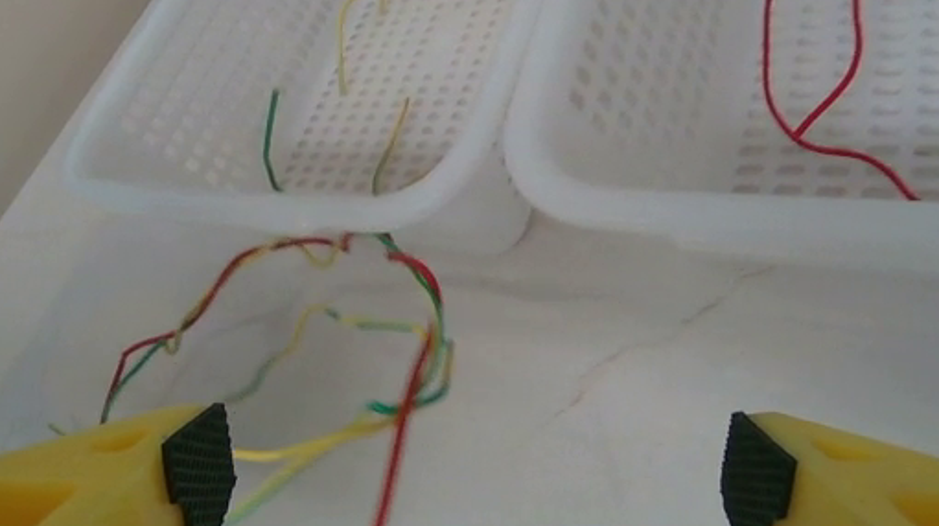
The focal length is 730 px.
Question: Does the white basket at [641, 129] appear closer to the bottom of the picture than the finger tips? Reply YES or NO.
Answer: NO.

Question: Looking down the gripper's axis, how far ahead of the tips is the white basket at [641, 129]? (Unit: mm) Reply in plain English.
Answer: 188 mm or so.

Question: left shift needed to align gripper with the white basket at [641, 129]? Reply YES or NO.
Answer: NO

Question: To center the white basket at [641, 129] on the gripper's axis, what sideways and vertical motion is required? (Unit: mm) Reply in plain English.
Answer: Move the gripper 63 mm right and 33 mm down.

